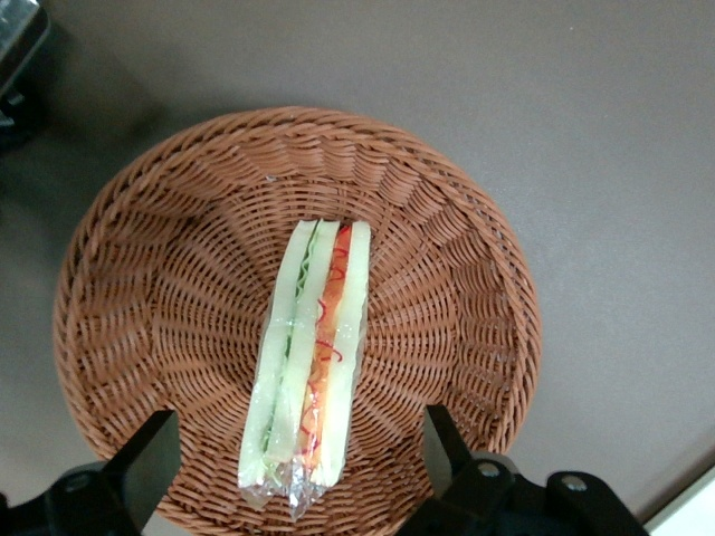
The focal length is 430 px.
Prompt: For the spot at pixel (x=584, y=453) and the spot at pixel (x=525, y=221), whose distance to the camera is larger?
Response: The spot at pixel (x=584, y=453).

Prompt: Say which is more distant from the camera: the basket at pixel (x=155, y=280) or the spot at pixel (x=373, y=127).
Response: The basket at pixel (x=155, y=280).

Prompt: Please determine how far apart the basket at pixel (x=155, y=280) and the spot at pixel (x=189, y=516) are. Answer in m.
Response: ~0.159 meters.

Prompt: What's the depth to the spot at pixel (x=189, y=516)? Answer in m.
Response: ~0.286 meters.

